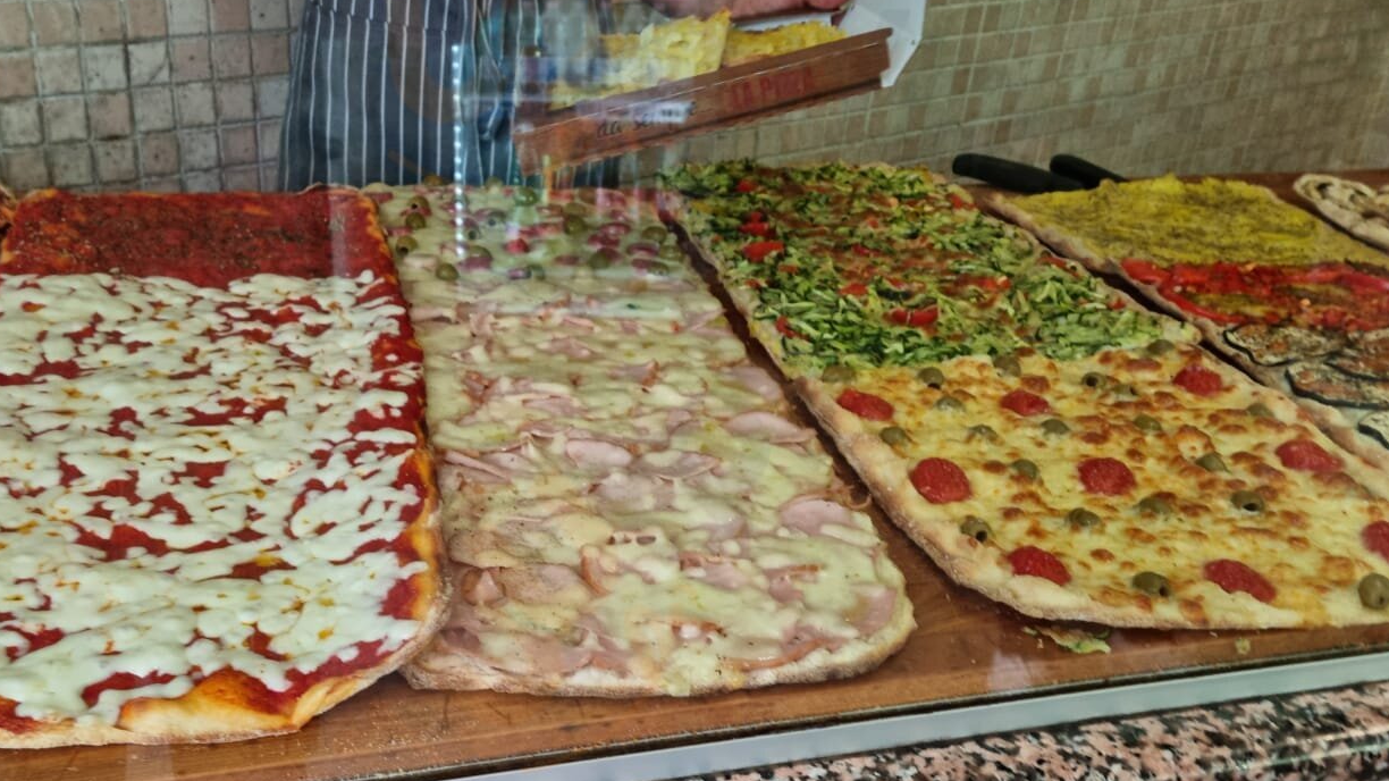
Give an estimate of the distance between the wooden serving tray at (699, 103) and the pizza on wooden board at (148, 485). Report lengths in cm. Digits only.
44.1
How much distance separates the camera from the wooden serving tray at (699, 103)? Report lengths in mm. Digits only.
1425
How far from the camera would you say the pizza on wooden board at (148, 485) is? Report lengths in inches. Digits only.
53.3
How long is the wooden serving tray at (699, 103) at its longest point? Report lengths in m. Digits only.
0.255
